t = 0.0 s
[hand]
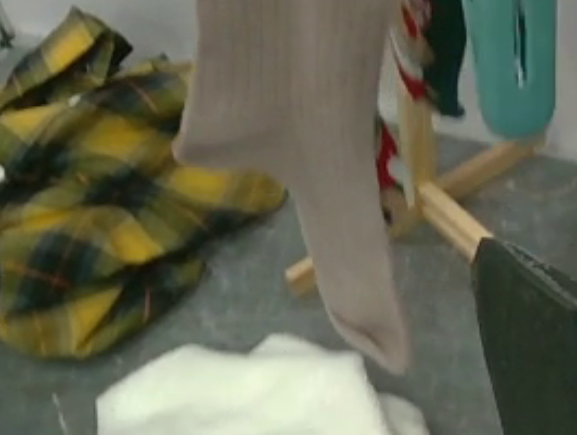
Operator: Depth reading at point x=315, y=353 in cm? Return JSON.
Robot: {"value_cm": 62.2}
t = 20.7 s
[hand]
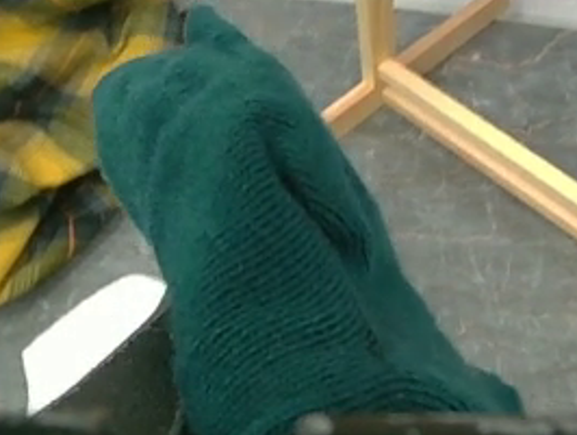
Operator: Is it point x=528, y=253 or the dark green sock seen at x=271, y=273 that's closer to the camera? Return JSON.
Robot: {"value": "dark green sock seen at x=271, y=273"}
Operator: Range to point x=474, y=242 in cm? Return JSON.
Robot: {"value_cm": 55.7}
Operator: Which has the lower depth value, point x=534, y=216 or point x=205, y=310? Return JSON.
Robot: {"value": "point x=205, y=310"}
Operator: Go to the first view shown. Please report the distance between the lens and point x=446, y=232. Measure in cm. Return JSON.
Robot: {"value_cm": 71.2}
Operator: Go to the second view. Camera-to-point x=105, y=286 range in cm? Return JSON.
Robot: {"value_cm": 57.0}
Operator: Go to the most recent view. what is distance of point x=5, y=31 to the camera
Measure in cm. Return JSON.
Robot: {"value_cm": 60.4}
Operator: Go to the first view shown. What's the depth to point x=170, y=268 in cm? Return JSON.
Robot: {"value_cm": 71.7}
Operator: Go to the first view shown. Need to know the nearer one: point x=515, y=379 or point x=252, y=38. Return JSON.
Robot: {"value": "point x=515, y=379"}
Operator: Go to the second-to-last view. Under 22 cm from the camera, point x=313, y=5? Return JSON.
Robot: {"value": false}
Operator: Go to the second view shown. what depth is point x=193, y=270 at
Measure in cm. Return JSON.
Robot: {"value_cm": 9.0}
